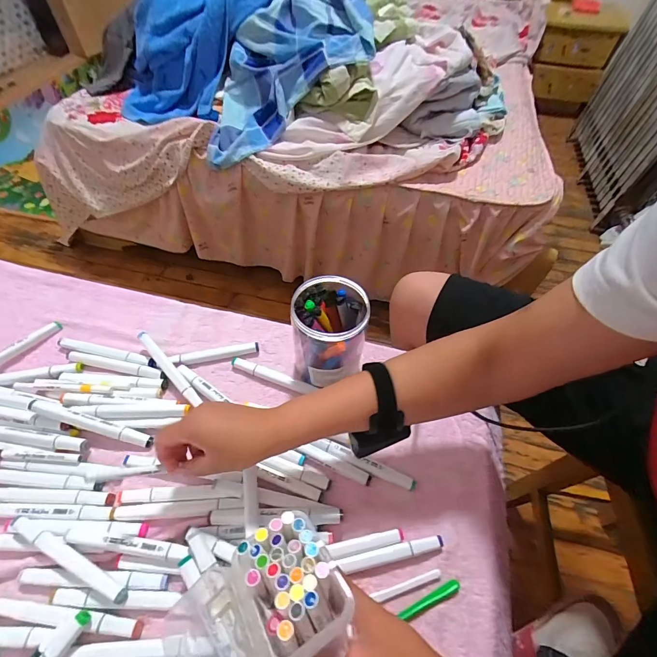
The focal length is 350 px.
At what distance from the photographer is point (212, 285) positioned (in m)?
1.263

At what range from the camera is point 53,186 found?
1.124 metres

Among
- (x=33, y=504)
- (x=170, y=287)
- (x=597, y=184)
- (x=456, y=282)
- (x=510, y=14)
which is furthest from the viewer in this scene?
(x=510, y=14)

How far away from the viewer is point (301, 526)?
0.270 metres

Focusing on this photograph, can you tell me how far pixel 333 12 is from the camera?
0.915 metres

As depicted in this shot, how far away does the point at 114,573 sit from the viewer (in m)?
0.372

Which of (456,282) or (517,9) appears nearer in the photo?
(456,282)

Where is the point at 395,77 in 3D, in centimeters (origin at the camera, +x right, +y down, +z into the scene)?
(18.4, -68.5, 95.7)

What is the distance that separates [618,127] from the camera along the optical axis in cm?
151.3

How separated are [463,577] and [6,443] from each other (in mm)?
570

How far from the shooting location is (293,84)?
91.9cm

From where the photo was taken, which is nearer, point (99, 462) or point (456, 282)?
point (99, 462)

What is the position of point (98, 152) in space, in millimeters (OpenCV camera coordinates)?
(-667, -510, 1018)

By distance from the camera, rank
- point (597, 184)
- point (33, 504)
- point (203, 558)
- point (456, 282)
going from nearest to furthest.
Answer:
point (203, 558)
point (33, 504)
point (456, 282)
point (597, 184)

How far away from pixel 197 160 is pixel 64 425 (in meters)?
0.756

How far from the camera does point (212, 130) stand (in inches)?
36.94

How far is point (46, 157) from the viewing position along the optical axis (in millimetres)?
1071

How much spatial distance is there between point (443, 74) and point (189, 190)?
737 mm

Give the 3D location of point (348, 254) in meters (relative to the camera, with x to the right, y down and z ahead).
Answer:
(0.059, -0.223, 1.053)

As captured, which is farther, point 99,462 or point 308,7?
point 308,7

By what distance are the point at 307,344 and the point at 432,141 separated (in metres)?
0.799

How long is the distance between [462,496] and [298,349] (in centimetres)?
29.4

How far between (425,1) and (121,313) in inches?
88.77
